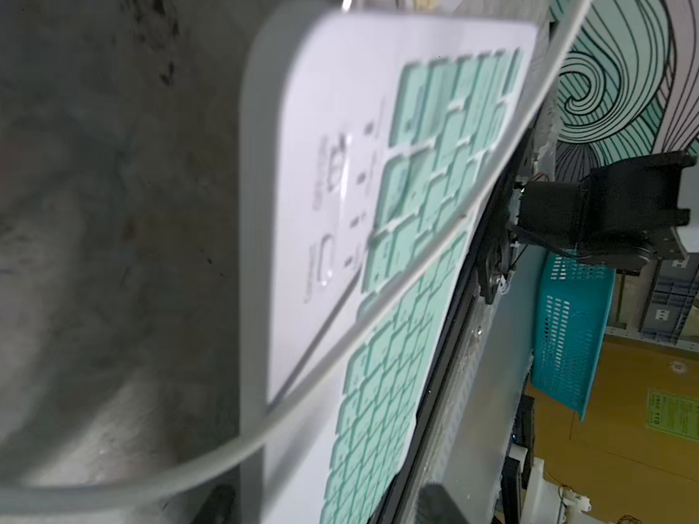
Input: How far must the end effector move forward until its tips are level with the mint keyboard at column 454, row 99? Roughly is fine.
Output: 3 centimetres
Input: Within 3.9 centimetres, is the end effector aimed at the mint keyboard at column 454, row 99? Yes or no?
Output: no
